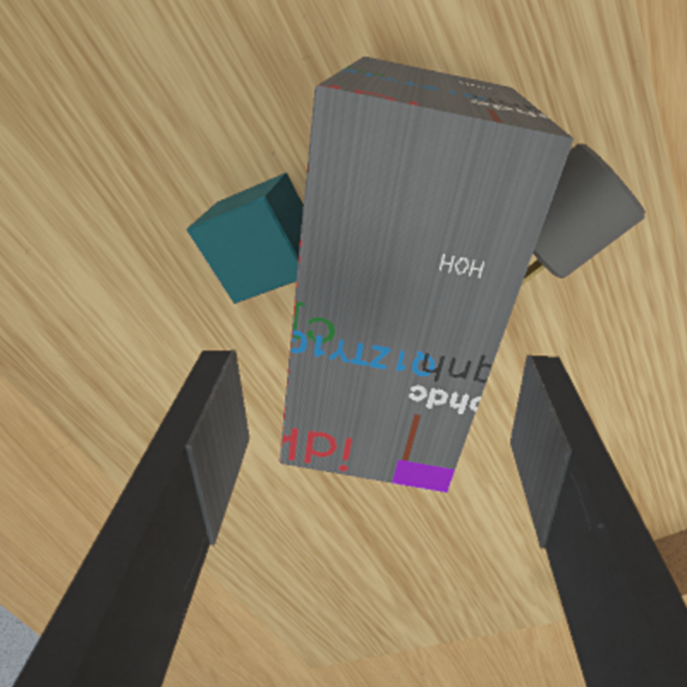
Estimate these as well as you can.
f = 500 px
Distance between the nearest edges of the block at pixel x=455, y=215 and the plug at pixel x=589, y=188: 0.5cm
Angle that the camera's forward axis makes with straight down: 35°
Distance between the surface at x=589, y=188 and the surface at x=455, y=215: 6.8cm
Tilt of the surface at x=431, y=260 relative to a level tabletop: 0°
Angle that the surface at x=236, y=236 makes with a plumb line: 90°
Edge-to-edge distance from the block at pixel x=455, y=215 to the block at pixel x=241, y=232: 0.5cm
